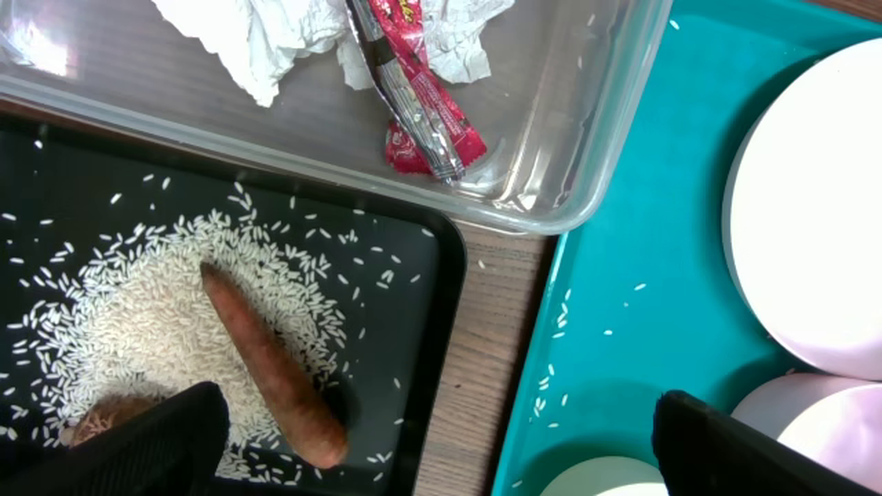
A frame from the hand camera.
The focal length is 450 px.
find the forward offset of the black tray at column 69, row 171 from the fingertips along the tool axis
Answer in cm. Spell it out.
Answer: sixteen centimetres
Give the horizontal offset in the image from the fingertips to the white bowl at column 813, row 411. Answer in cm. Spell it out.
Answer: nineteen centimetres to the right
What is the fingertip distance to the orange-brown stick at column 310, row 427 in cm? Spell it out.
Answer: sixteen centimetres
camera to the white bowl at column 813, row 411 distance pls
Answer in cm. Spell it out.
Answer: twenty-three centimetres
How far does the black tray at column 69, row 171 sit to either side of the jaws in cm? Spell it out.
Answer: twenty centimetres to the left
